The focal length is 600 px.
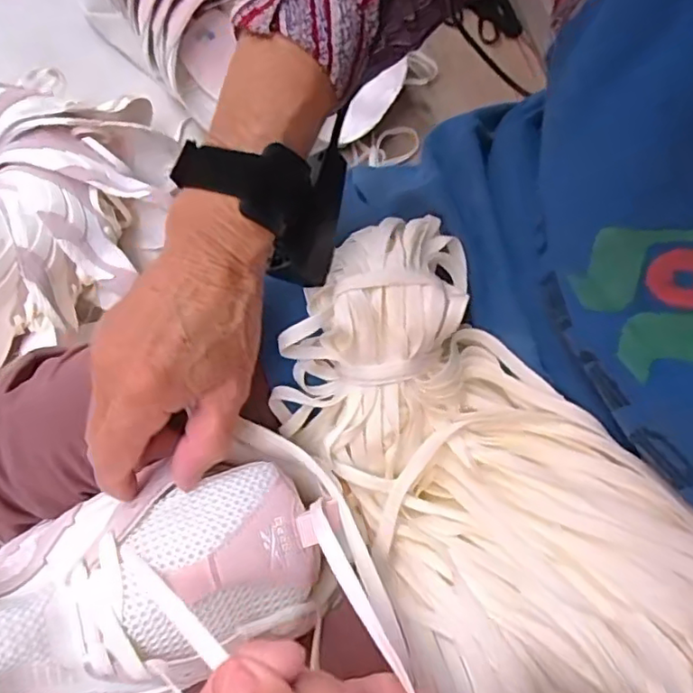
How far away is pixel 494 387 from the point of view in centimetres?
34.8

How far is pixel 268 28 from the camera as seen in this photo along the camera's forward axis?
10.27 inches

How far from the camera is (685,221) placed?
243 millimetres

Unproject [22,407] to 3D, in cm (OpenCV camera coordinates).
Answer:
(-18.4, 3.5, 31.2)

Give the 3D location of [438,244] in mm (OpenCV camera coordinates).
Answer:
(48, -57, 343)

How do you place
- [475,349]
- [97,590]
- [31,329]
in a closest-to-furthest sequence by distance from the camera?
[97,590], [475,349], [31,329]

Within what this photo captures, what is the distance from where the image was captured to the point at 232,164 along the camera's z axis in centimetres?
26.3

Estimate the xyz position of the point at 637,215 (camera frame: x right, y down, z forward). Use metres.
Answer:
(0.110, -0.051, 0.253)

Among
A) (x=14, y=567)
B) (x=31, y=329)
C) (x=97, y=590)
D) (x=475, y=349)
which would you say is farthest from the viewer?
(x=31, y=329)

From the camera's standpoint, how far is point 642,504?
303 mm

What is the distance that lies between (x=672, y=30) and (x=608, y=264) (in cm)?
8.8

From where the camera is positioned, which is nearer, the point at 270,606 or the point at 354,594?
the point at 354,594

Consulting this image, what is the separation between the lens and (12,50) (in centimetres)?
82.4

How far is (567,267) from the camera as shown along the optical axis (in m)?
0.294

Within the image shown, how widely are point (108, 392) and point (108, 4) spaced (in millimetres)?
840

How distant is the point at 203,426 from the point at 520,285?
7.44 inches

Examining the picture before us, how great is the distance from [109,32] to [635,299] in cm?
85.8

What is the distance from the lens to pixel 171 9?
726mm

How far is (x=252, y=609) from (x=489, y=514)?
5.17 inches

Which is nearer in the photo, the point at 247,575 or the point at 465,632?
the point at 247,575

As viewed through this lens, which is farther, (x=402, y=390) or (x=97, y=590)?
(x=402, y=390)

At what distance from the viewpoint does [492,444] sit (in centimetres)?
32.9

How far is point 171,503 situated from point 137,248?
1.596 feet
